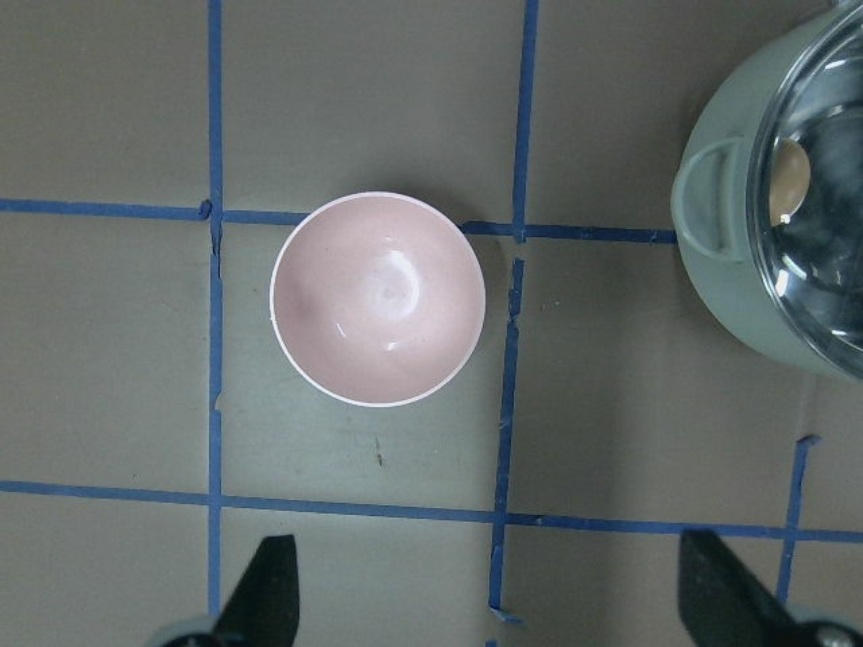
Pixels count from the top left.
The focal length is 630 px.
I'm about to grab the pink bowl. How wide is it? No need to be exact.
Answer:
15 cm.
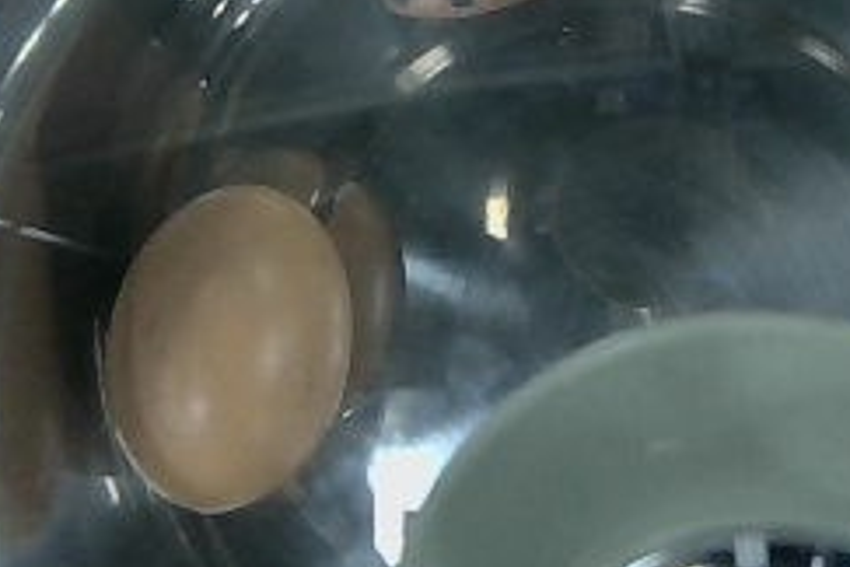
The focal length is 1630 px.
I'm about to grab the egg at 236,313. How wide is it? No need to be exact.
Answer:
4 cm.
